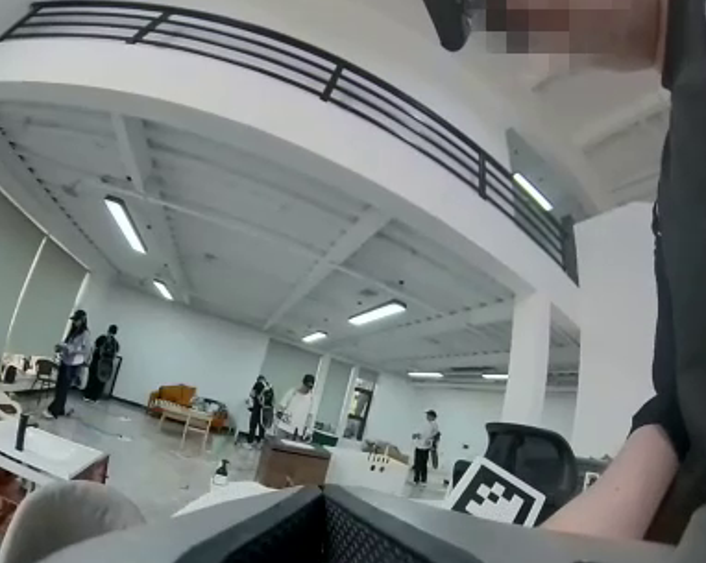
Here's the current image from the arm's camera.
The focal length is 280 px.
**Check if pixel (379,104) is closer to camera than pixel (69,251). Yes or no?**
Yes

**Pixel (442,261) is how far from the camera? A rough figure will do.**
Around 2.7 m

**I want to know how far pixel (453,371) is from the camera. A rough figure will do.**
Around 4.7 m

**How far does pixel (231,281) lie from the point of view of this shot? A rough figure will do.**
Around 4.3 m

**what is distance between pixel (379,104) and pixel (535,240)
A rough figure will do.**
Around 2.0 m

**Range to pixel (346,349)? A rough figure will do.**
Around 4.6 m

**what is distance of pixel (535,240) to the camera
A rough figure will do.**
Around 2.8 m

